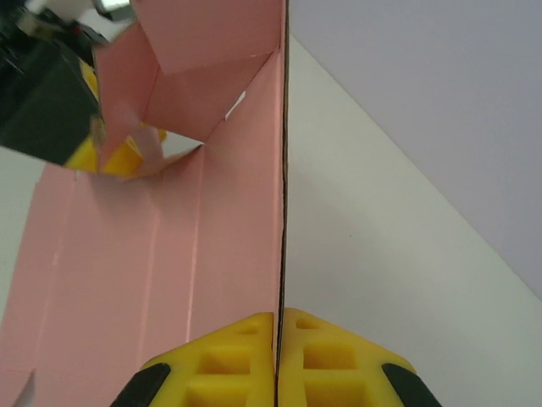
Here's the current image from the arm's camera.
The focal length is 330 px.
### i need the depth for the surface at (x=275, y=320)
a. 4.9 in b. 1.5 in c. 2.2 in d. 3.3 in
d

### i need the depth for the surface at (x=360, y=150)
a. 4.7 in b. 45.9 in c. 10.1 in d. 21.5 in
d

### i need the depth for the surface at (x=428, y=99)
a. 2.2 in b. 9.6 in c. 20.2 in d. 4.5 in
c

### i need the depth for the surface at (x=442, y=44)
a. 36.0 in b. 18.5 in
b

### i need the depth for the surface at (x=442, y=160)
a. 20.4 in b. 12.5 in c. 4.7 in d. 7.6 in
a

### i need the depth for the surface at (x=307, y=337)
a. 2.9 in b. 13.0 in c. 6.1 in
a

